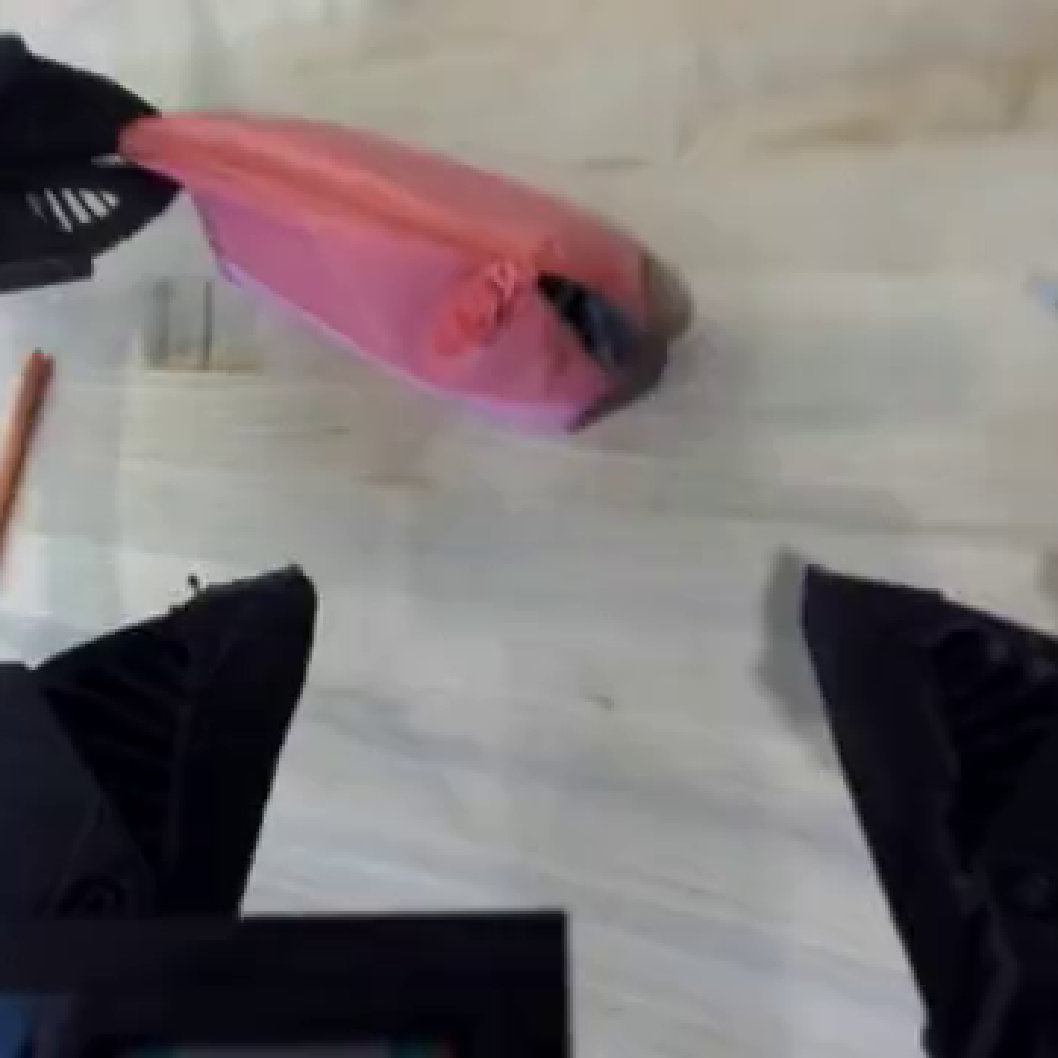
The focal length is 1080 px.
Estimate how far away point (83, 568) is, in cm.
56.1
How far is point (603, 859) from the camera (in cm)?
41.1
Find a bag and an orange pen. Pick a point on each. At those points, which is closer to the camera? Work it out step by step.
Bag: pixel (404, 265), depth ≈ 36.8 cm
Orange pen: pixel (4, 468), depth ≈ 58.4 cm
Depths: 36.8 < 58.4
Closer: bag
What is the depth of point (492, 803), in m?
0.436
